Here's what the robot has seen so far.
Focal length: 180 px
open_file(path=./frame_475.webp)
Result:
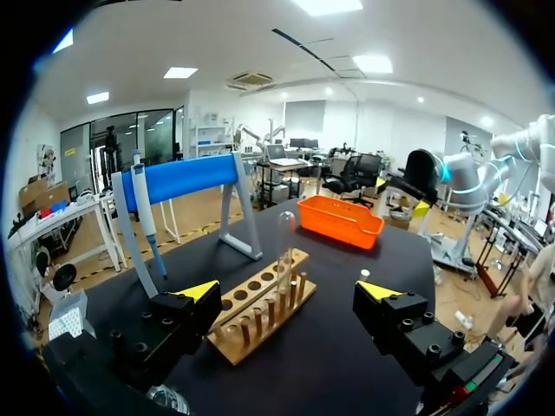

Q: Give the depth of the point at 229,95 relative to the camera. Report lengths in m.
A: 4.28 metres
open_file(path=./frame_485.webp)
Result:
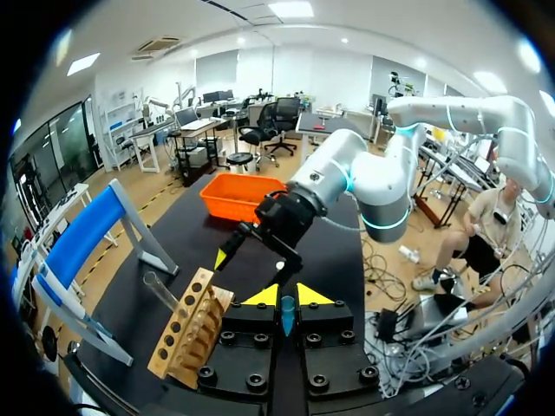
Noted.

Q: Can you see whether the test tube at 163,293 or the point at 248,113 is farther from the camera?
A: The point at 248,113
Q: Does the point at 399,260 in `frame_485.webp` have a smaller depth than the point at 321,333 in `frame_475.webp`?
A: No
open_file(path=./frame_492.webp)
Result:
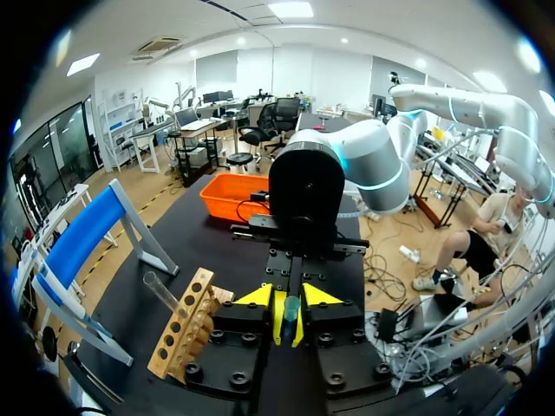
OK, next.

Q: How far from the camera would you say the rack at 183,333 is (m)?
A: 0.23 metres
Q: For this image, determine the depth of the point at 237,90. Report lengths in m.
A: 4.42 metres
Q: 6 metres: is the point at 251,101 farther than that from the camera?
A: No
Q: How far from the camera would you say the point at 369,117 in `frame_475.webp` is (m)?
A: 4.22 metres
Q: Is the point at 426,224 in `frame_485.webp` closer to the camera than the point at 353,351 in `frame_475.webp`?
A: No
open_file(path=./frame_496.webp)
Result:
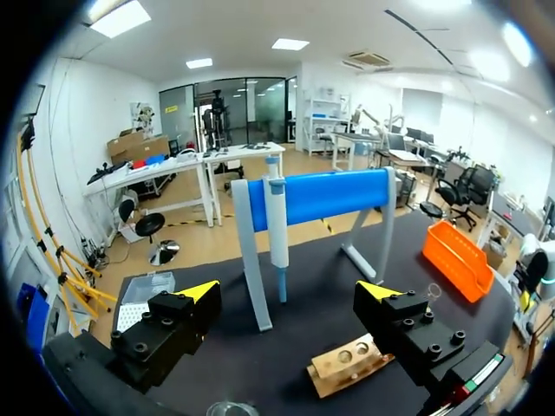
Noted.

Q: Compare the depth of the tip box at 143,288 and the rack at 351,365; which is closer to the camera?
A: The rack
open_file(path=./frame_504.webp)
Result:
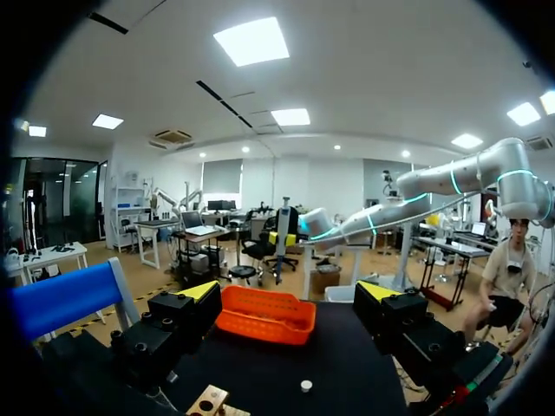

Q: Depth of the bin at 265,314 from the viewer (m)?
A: 0.55 metres
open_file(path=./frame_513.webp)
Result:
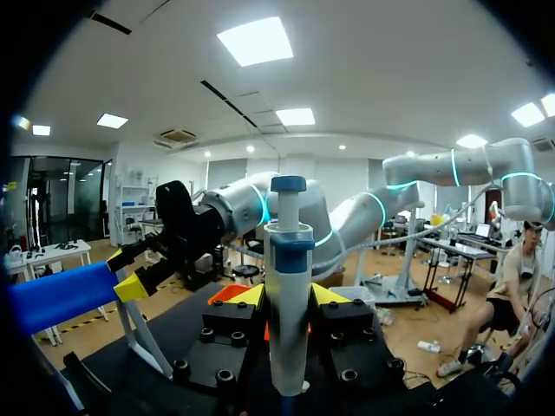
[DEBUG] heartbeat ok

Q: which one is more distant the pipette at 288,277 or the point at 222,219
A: The point at 222,219
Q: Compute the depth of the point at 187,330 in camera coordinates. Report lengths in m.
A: 0.40 metres
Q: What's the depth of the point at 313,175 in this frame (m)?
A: 5.17 metres
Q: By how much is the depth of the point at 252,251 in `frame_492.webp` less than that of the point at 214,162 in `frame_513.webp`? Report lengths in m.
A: 5.49 metres
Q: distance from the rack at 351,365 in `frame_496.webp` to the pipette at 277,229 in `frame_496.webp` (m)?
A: 0.22 metres
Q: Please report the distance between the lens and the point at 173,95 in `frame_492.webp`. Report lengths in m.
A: 3.81 metres
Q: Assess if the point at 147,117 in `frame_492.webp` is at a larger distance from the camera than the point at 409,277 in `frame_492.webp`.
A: Yes
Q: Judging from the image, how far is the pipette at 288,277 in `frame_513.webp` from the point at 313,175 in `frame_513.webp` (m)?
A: 5.29 metres
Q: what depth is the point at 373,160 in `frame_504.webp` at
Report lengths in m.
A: 4.89 metres
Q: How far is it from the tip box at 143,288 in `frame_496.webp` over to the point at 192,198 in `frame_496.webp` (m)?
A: 2.47 metres
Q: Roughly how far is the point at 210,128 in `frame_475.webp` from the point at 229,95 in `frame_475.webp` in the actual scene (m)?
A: 1.27 metres
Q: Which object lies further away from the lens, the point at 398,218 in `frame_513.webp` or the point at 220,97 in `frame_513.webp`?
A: The point at 398,218 in `frame_513.webp`
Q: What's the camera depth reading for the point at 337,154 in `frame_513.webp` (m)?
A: 4.87 metres
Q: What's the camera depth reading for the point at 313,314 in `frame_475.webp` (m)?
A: 0.32 metres
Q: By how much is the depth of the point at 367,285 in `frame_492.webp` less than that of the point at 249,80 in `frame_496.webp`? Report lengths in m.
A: 3.15 metres
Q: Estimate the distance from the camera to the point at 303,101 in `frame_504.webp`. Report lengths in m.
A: 2.31 metres
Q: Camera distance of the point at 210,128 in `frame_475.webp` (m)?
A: 4.04 metres
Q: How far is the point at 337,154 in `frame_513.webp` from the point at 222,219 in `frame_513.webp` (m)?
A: 5.16 metres
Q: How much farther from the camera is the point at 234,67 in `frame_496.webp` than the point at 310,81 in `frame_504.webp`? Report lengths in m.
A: 1.96 metres
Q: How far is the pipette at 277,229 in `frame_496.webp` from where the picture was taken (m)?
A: 0.23 metres
